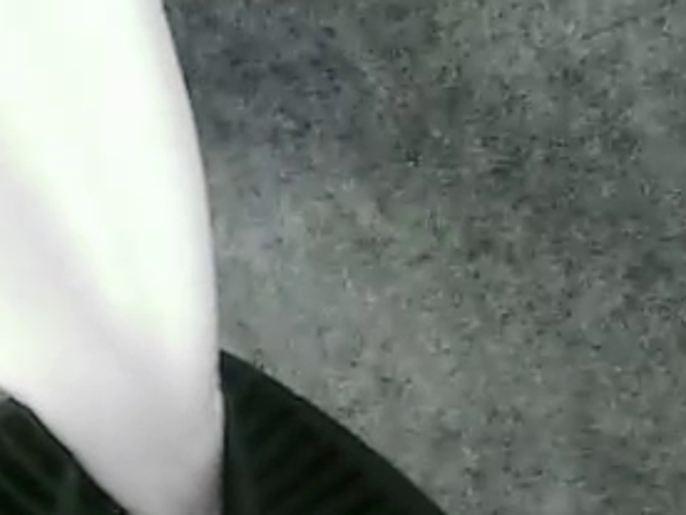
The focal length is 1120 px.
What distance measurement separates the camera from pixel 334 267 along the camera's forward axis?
8.42 inches

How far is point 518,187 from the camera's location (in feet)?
0.708

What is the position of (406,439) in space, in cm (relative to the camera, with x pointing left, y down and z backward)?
(-1.2, 3.6, -22.7)

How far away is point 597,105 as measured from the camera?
0.702 feet

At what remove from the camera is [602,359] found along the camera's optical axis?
0.753 ft

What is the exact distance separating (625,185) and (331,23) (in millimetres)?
65

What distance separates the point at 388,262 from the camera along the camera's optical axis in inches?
8.48

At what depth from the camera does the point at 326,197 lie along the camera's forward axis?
0.209 meters

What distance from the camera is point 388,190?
0.211 m

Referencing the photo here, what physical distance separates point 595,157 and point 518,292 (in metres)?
0.030

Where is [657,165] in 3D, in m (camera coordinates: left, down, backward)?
(-0.060, -0.018, -0.219)

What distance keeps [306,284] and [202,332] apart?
85 millimetres

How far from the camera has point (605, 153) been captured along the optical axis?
0.711 feet

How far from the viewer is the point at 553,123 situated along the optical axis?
21.3 cm

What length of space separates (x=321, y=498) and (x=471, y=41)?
11.9cm

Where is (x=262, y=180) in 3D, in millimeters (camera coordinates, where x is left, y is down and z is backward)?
(15, -14, -206)

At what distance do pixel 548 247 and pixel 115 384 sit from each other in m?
0.119

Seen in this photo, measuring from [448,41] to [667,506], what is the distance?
0.109 metres
